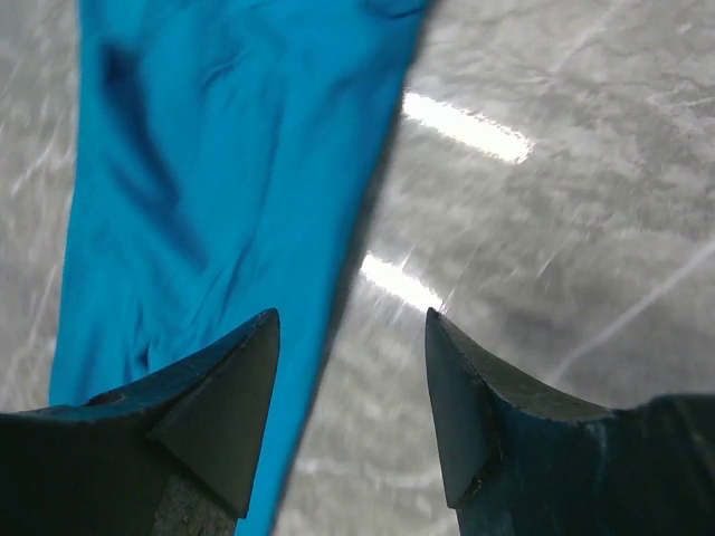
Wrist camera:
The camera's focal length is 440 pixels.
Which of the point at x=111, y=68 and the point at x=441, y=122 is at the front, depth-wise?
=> The point at x=441, y=122, I think.
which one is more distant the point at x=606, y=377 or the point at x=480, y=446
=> The point at x=606, y=377 is the farther one.
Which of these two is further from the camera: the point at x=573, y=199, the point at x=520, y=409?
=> It would be the point at x=573, y=199.
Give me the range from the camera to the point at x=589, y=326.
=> That's 16 centimetres.
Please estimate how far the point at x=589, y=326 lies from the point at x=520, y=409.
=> Somewhere around 11 centimetres.
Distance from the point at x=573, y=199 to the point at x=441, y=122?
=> roughly 6 centimetres
